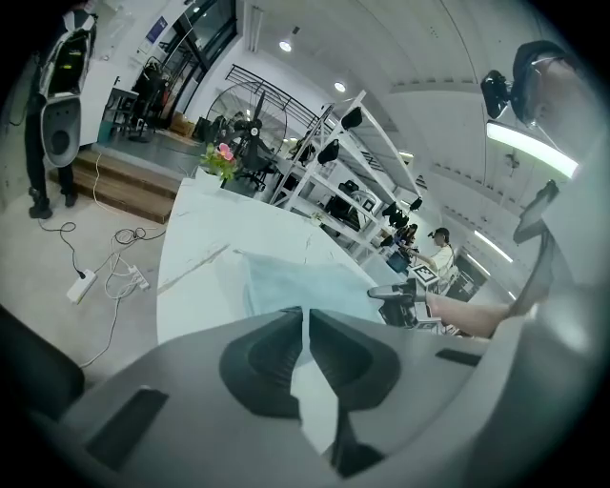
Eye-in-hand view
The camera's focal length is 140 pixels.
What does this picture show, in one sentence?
It shows a fisheye view past a gripper's jaws towards a light blue cloth on a white table in a busy indoor workspace.
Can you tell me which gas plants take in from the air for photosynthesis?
Plants take in carbon dioxide for photosynthesis.
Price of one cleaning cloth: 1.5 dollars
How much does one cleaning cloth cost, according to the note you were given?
One cleaning cloth costs 1.5 dollars.
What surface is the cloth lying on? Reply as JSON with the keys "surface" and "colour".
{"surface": "table", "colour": "white"}
how far between the spot at pixel (227, 199) and the towel at (294, 287)
Report lengths in metres. Number only.
0.37
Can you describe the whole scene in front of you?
My gripper's dark jaws are in the foreground, facing a white table with a light blue cloth and a pot of pink flowers on it. Beyond the table are a white rack, a large fan and a person in a white top and a cap, in a bright indoor workspace. On the left, cables and a power strip lie on the floor near some wooden steps.
